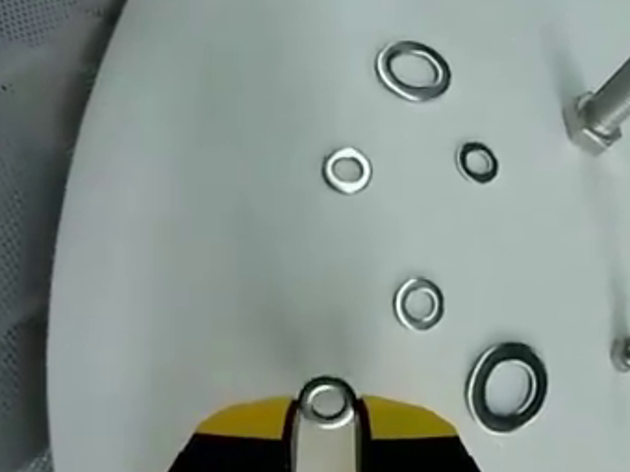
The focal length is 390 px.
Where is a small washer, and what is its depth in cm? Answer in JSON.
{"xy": [417, 284], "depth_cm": 14.0}
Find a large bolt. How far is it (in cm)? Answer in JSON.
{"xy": [595, 117], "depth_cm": 14.2}
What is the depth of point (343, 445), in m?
0.12
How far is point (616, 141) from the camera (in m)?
0.16
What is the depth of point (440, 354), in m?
0.13
